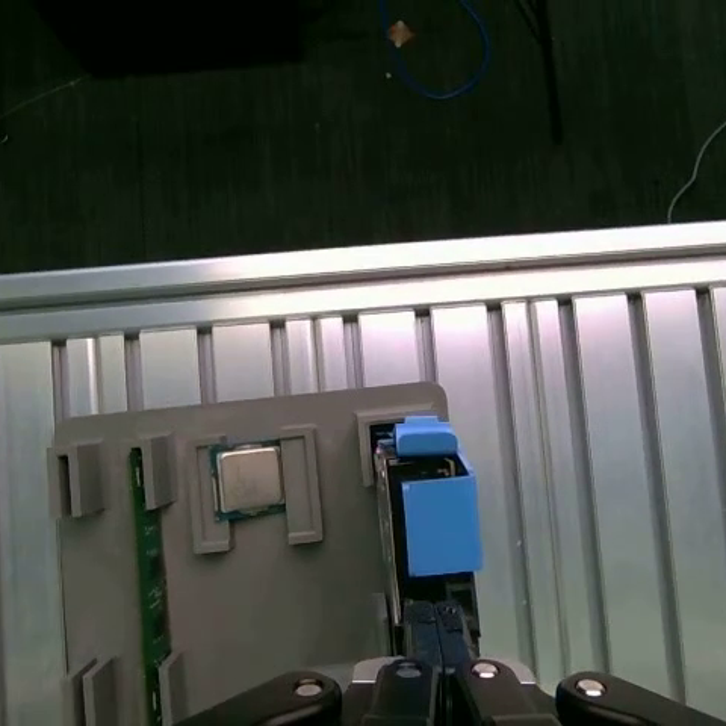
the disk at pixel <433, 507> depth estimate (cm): 16.4
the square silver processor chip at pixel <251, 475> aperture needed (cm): 3.2
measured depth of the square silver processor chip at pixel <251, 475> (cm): 30.2
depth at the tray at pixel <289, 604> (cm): 30.7
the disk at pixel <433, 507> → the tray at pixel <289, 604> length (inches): 7.0
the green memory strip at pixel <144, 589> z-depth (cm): 28.3
